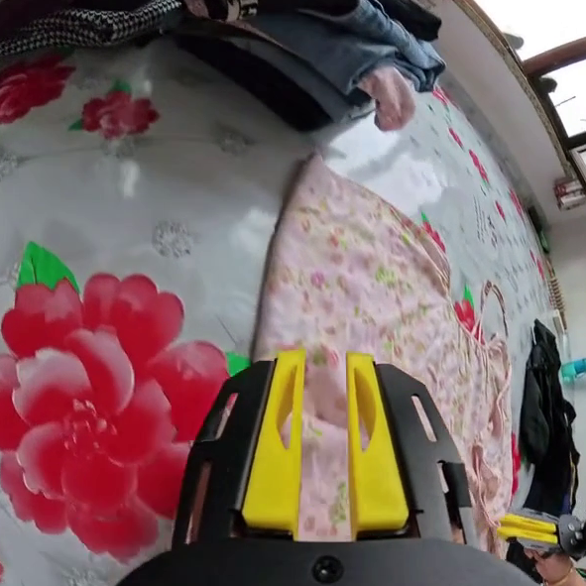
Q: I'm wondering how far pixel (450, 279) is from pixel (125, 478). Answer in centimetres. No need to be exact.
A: Approximately 50 cm.
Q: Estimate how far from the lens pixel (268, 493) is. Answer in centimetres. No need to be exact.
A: About 6 cm from the camera.
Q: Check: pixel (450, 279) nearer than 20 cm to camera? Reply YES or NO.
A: NO.
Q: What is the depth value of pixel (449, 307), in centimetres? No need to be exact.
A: Its depth is about 39 cm.
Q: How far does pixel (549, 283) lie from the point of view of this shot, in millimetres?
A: Pixel (549, 283) sits about 1107 mm away.
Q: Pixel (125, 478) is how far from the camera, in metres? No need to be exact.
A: 0.14 m.
